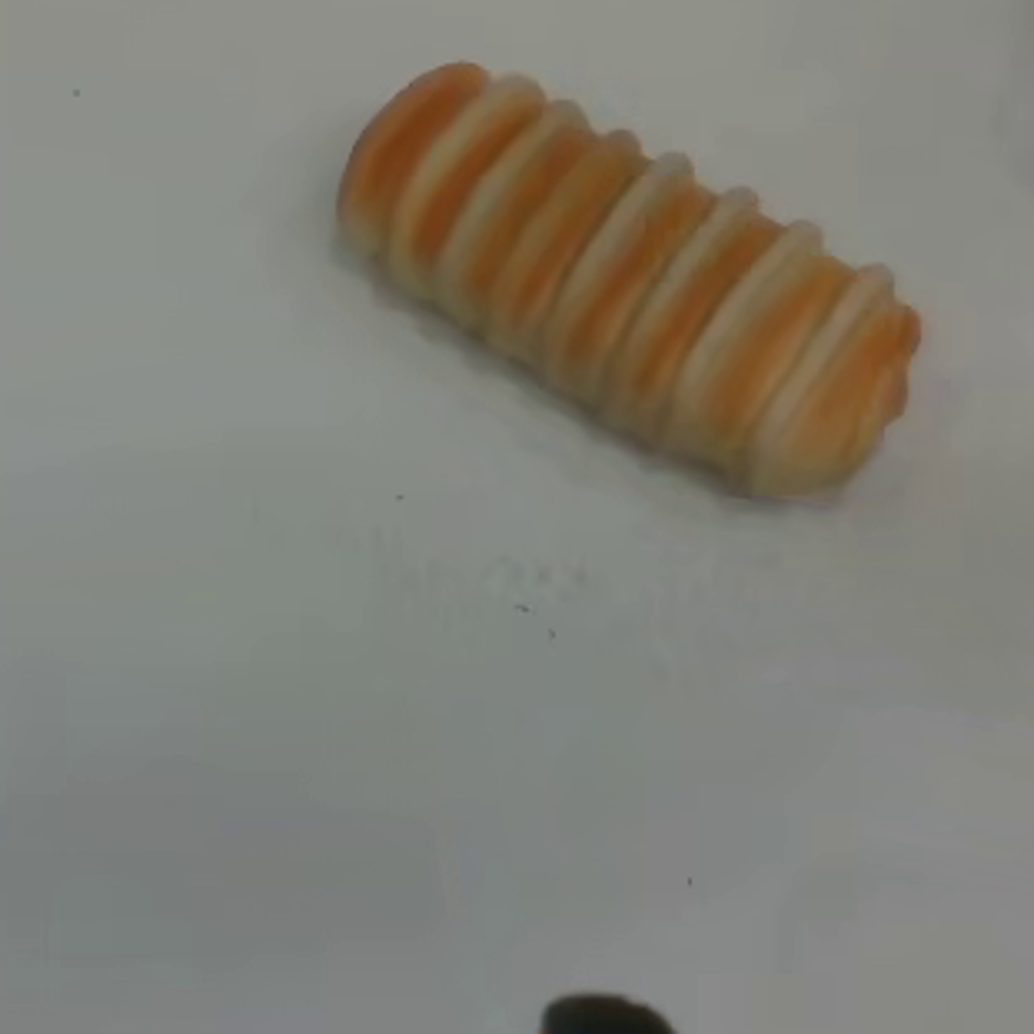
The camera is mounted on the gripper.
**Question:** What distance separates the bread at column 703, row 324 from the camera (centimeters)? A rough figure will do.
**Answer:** 45 centimeters

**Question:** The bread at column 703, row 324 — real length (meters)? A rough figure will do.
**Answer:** 0.13 meters

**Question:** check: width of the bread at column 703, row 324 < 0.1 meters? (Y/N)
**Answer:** Y

